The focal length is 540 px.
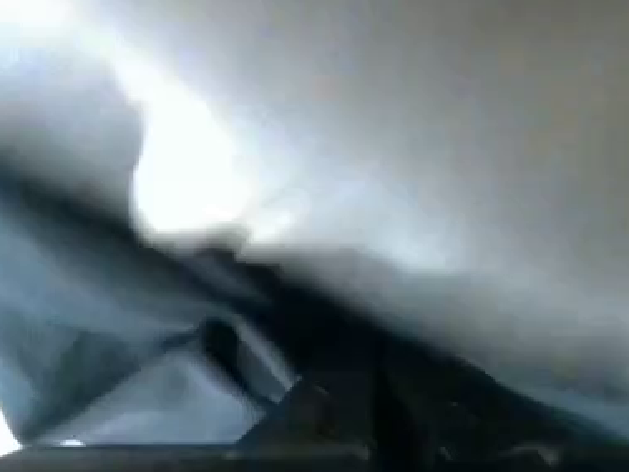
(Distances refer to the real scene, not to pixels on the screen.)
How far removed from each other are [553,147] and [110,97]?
0.229 feet

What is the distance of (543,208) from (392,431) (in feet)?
0.138

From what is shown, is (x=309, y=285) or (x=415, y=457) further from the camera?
(x=309, y=285)

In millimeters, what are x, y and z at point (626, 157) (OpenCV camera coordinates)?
(48, -12, 81)

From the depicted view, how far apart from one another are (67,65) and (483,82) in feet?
0.211

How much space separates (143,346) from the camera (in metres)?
0.108

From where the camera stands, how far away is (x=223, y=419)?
0.109 meters

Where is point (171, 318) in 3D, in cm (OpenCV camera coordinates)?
(-2.7, 1.6, 10.3)

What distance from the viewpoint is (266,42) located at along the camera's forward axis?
7.9 cm

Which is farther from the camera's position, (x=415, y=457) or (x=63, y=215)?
(x=63, y=215)

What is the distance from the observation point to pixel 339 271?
0.090 m

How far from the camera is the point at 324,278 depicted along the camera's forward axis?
0.302 ft

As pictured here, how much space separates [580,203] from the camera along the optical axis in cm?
8.5

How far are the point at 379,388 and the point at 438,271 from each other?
2.2 cm

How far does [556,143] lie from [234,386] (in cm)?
7.3

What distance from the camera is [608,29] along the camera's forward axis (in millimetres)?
74

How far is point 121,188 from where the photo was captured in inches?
3.66

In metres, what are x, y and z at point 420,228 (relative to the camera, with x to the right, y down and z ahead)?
(0.017, -0.001, 0.087)

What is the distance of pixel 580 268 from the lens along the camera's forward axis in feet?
0.289

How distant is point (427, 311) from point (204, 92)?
0.052 metres
